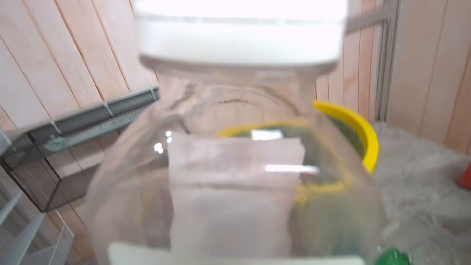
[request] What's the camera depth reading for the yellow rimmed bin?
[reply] Relative to the camera, the yellow rimmed bin sits at a depth of 0.358 meters.
